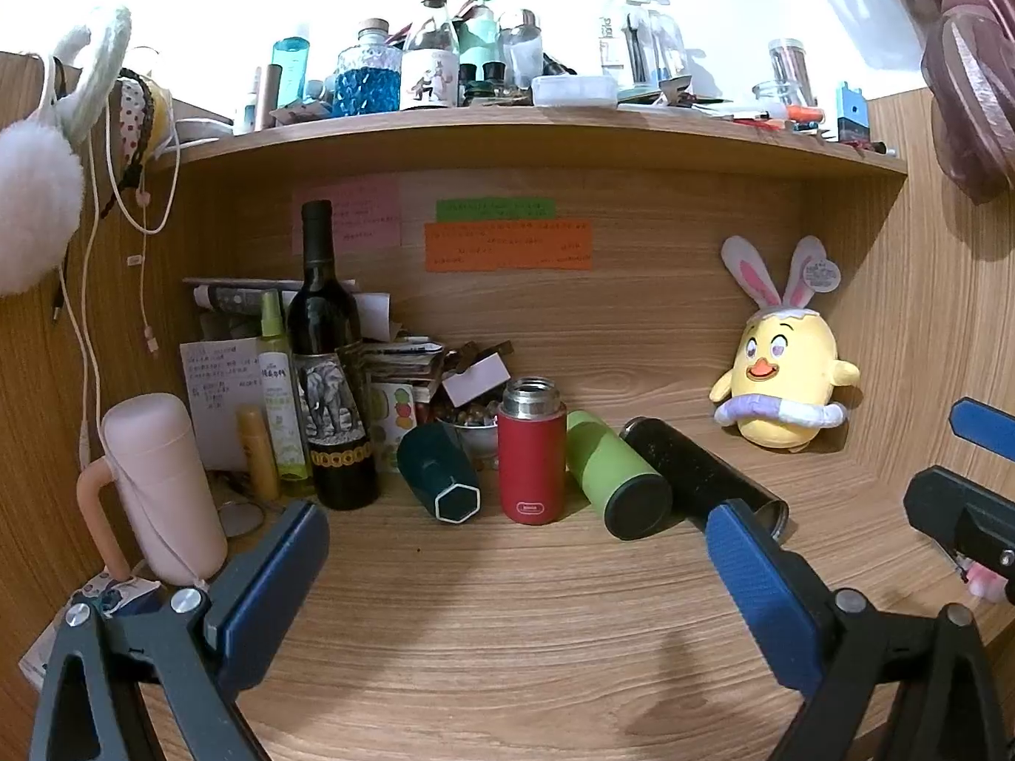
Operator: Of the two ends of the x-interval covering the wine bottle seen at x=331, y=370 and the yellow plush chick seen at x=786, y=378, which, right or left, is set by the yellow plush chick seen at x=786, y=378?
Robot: right
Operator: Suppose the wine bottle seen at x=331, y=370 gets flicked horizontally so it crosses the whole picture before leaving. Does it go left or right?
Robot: right
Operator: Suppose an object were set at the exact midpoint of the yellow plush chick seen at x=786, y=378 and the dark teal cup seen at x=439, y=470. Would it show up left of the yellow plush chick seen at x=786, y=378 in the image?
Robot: yes
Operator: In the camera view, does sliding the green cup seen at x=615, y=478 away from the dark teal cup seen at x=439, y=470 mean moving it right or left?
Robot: right
